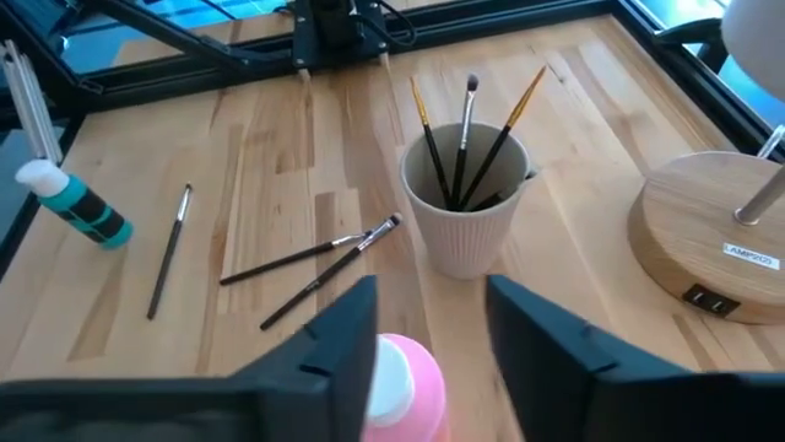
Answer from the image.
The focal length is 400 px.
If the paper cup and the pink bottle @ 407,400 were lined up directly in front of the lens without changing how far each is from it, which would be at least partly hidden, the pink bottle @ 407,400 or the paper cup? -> the paper cup
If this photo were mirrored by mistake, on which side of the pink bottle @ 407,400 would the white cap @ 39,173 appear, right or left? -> right
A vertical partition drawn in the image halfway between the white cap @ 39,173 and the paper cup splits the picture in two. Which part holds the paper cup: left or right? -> right
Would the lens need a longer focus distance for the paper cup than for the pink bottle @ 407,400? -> yes
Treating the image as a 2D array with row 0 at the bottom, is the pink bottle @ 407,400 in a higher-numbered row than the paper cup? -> no
